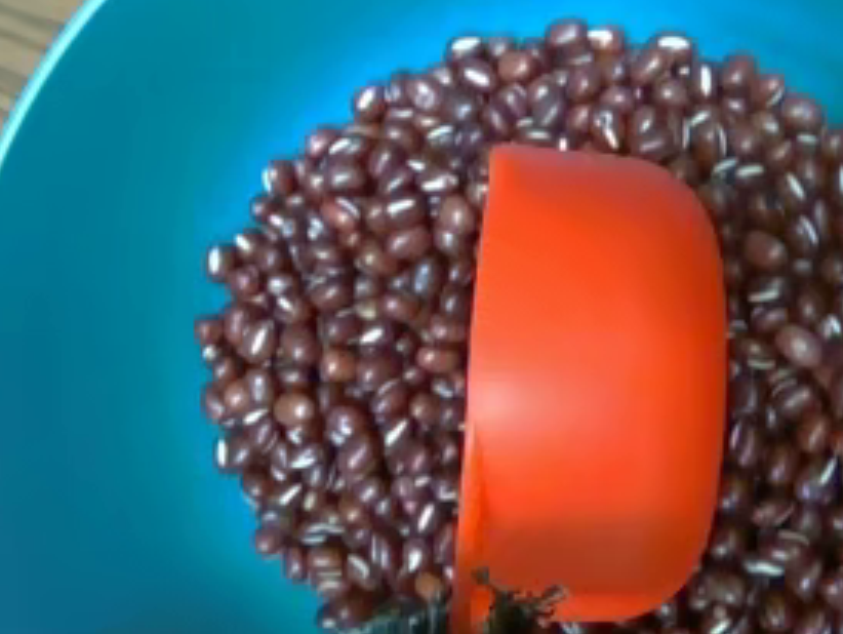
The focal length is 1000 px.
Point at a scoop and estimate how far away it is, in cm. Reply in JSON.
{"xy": [601, 321], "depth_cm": 11.0}
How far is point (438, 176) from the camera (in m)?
0.171
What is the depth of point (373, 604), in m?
0.179
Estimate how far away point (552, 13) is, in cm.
17.3
